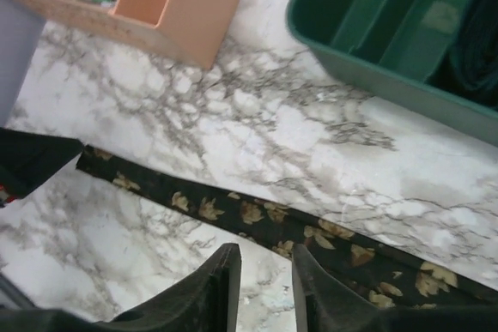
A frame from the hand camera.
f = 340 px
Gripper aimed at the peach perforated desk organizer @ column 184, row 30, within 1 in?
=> no
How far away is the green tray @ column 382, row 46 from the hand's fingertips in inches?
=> roughly 9.5 in
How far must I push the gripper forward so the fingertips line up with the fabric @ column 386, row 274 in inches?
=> Approx. 2.6 in.
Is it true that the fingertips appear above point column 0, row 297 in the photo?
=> Yes.
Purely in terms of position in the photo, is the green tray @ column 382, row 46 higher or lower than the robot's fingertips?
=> Higher.
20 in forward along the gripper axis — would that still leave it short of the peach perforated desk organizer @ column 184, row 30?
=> no
